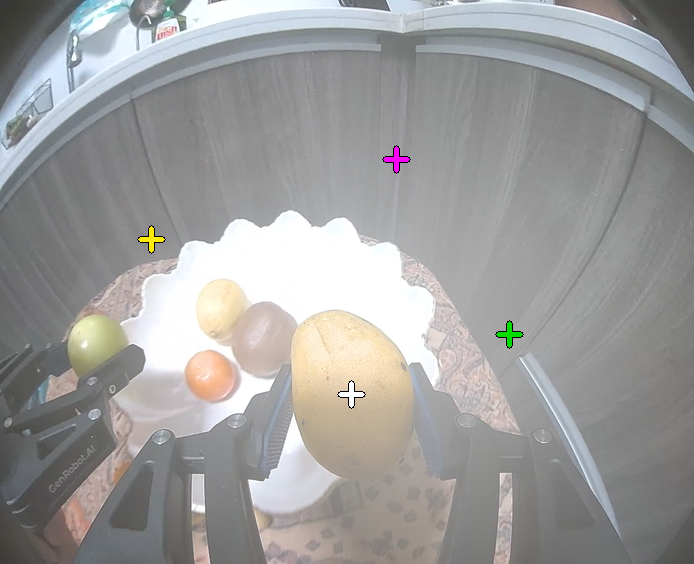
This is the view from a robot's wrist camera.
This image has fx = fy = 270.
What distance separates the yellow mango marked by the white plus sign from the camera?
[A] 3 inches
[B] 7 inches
A
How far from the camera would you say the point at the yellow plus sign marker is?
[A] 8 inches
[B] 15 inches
B
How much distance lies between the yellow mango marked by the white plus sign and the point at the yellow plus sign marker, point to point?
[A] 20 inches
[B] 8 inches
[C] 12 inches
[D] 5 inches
A
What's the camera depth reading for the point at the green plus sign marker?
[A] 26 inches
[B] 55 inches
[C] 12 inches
C
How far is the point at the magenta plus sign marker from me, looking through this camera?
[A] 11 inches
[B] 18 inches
B
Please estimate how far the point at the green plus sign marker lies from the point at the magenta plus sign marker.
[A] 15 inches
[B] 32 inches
A
